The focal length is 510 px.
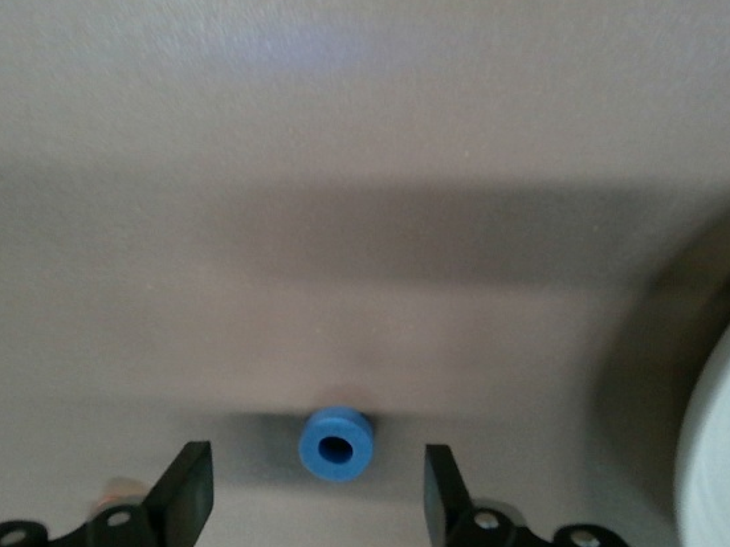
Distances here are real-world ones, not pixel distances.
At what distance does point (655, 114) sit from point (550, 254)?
4.7 cm

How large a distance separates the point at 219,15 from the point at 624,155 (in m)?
0.119

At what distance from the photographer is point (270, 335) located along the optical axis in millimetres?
165

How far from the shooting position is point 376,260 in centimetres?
15.7

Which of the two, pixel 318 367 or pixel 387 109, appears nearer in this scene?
pixel 387 109

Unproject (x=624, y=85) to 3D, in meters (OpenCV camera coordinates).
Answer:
(0.070, -0.051, 0.140)

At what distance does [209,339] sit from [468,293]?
3.32 inches

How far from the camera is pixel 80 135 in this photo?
14.8 centimetres

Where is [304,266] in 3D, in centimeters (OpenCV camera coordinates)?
(-1.9, -0.2, 15.8)

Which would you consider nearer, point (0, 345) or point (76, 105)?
point (76, 105)

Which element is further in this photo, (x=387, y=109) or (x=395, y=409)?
(x=395, y=409)

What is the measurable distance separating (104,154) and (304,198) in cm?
6.1

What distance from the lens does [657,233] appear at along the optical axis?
0.151m

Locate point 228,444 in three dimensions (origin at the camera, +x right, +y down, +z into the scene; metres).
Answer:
(-0.048, 0.060, 0.178)

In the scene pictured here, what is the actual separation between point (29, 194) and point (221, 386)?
8.4 centimetres

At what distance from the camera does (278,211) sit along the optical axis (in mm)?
153

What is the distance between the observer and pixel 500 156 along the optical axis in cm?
14.7

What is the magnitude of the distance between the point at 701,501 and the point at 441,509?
0.331 feet

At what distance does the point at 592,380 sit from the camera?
0.165m

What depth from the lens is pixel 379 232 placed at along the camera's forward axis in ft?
0.506

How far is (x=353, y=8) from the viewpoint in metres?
0.137
